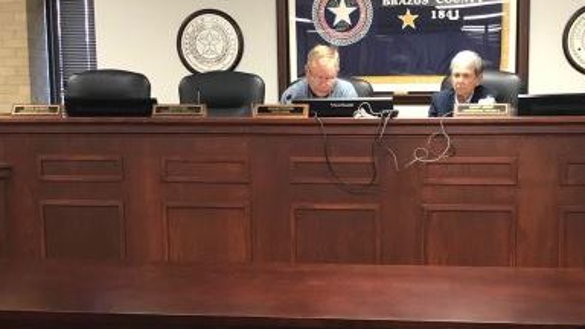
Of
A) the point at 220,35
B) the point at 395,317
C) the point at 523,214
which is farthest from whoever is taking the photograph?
the point at 220,35

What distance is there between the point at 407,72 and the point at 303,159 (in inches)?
100

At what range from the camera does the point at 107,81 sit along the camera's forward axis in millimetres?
4547

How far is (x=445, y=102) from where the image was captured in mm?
4185

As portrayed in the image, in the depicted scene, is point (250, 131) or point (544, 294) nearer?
point (544, 294)

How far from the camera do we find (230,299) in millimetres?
1945

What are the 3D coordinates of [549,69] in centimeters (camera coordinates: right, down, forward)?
(183, -68, 552)

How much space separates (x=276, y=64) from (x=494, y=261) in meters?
3.09

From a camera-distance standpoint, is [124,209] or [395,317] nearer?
[395,317]

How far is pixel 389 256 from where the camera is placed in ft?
10.9

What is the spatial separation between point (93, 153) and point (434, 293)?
81.6 inches

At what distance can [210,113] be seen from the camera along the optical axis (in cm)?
482

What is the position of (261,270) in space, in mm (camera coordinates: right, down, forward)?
(-90, 308, 2306)

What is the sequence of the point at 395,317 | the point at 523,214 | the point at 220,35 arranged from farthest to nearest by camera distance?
the point at 220,35 → the point at 523,214 → the point at 395,317

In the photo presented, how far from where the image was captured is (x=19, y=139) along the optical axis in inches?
144

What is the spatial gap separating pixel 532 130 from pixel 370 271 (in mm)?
1247

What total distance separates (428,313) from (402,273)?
0.45 m

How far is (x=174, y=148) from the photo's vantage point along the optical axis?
3.50 metres

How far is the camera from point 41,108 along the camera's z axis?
12.6 feet

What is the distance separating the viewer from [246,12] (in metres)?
5.94

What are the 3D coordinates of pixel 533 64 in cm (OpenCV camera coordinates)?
(172, -71, 552)

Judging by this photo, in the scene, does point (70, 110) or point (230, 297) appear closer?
point (230, 297)

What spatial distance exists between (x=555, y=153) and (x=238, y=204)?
135 centimetres
